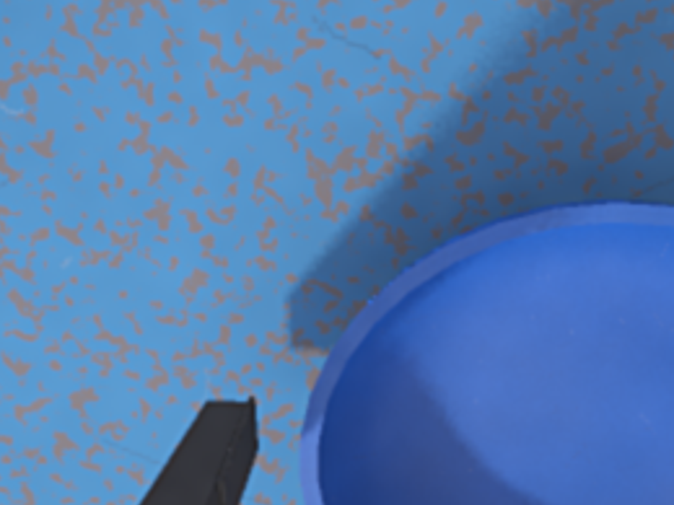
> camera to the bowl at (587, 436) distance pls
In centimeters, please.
It's about 15.1 cm away.
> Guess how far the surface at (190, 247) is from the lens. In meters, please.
The depth is 0.148 m.
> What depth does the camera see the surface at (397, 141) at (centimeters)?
The camera is 13.3 cm from the surface at (397, 141).
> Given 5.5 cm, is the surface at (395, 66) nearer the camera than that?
No
